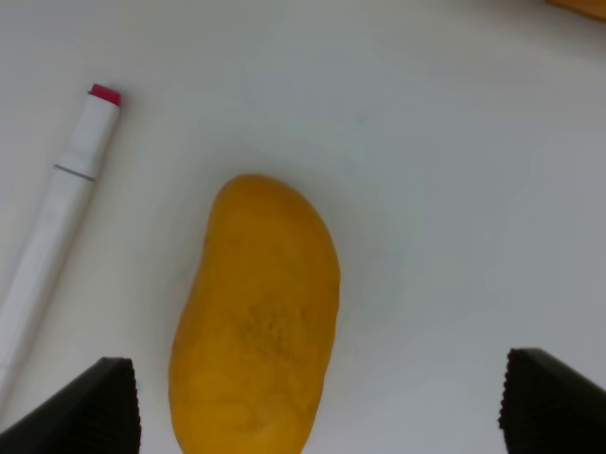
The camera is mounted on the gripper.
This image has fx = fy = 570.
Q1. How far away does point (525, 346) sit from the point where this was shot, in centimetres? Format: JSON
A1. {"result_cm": 27.9}

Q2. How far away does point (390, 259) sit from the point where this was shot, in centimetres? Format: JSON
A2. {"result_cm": 26.9}

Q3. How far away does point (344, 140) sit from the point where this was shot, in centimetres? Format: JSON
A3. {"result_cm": 26.3}

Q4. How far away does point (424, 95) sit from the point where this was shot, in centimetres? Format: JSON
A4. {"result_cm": 27.1}

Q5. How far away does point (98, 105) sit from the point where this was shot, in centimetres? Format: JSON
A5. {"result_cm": 22.9}

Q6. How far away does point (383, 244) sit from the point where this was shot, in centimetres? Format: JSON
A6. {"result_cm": 26.8}

